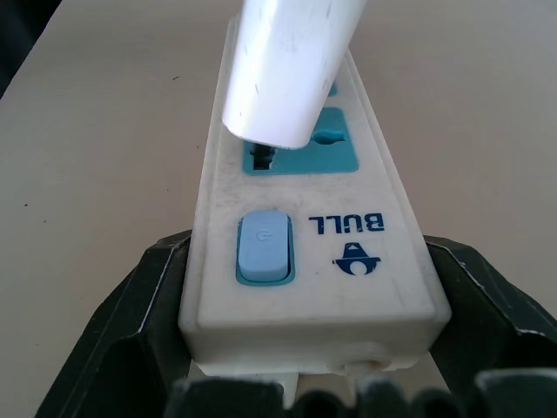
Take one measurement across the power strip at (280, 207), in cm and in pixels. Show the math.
Real size ≈ 5.5 cm
Endpoints: (199, 194), (418, 229)
Size in the image = sqrt((418 - 199)^2 + (229 - 194)^2) = 222 px
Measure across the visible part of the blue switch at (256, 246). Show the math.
Real size ≈ 1.1 cm
Endpoints: (238, 246), (288, 246)
Size in the image = 288 - 238 = 50 px
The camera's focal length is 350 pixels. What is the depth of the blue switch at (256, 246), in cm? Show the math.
Depth = focal length * real size / size in the image = 350 * 1.1 / 50 = 7.7 cm
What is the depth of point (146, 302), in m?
0.06
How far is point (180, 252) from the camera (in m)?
0.08
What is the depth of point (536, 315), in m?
0.06
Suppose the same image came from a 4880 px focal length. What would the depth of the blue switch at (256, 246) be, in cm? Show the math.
Depth = focal length * real size / size in the image = 4880 * 1.1 / 50 = 107.4 cm
